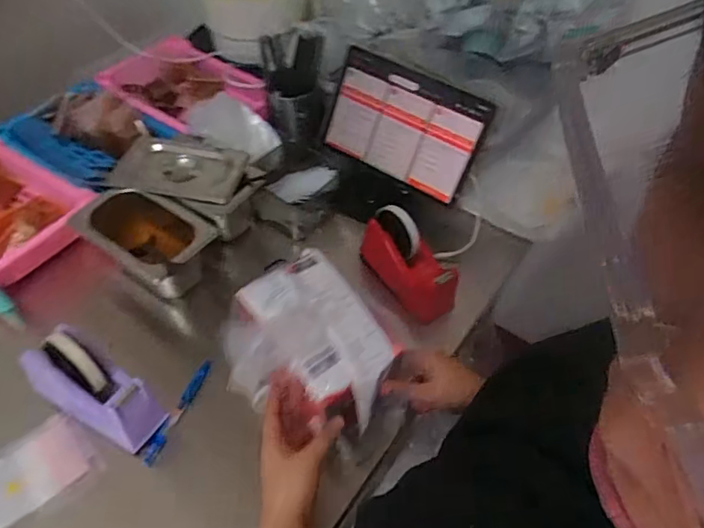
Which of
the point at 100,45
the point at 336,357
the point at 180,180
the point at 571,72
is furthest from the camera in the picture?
the point at 100,45

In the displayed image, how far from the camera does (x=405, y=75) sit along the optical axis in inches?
29.77

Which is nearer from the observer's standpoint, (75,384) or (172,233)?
(75,384)

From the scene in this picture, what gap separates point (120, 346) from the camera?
80.0cm

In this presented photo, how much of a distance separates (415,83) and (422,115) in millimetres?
47

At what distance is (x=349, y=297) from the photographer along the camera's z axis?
0.582 meters

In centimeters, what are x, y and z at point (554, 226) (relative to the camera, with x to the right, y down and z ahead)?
(32.3, -5.9, 81.5)

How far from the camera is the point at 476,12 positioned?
0.811 metres

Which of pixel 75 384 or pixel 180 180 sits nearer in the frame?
pixel 75 384

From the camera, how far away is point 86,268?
0.733 m

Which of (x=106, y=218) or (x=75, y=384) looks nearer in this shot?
(x=75, y=384)

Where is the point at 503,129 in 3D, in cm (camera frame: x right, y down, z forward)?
(22.2, -19.6, 74.8)

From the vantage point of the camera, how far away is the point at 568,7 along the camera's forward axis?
0.758 metres

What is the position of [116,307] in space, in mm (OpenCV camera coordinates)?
(-358, 65, 777)

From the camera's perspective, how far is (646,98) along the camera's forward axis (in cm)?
86.4

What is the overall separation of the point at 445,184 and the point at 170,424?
499 mm

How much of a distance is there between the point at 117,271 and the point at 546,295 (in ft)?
3.170

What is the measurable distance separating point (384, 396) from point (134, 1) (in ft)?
3.329

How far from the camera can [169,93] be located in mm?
984

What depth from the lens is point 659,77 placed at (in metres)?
0.850

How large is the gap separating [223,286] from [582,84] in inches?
26.10

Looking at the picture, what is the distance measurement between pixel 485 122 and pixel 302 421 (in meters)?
0.481

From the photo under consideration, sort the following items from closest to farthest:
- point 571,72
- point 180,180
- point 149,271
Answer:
point 149,271
point 180,180
point 571,72
